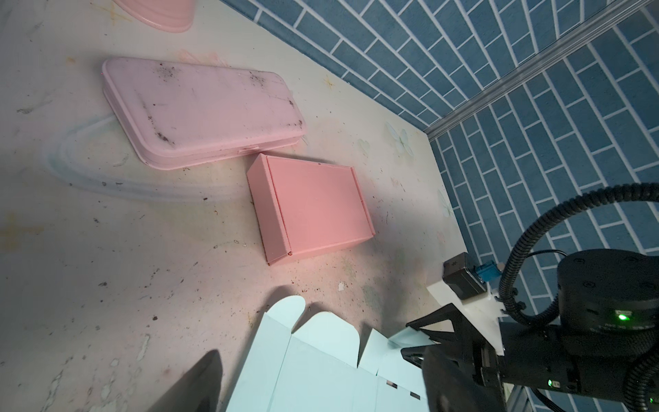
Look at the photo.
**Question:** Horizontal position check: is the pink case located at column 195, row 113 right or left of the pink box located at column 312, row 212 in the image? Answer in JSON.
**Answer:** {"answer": "left"}

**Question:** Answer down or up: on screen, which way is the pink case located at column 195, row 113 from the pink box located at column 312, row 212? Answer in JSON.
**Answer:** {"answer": "up"}

